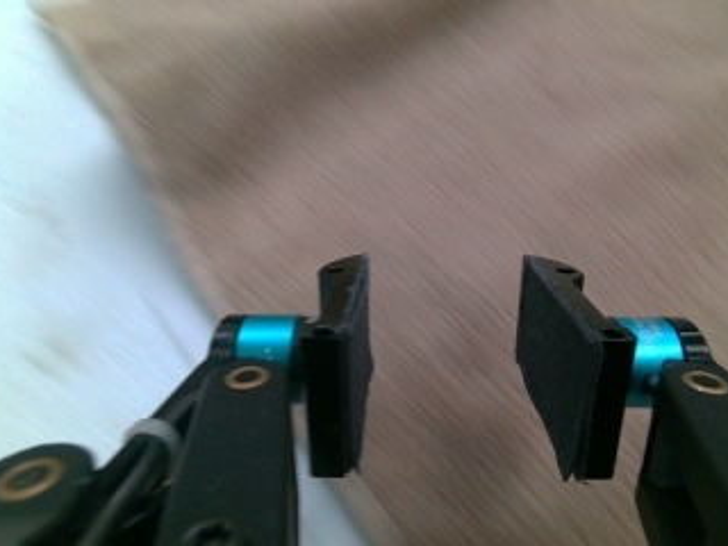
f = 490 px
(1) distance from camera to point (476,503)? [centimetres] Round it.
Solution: Maybe 12 cm.
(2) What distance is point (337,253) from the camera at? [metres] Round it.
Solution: Its depth is about 0.16 m.
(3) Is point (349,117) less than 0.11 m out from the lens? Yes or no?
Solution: no
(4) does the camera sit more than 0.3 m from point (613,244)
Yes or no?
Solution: no
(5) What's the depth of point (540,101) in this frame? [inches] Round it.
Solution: Depth: 8 in.
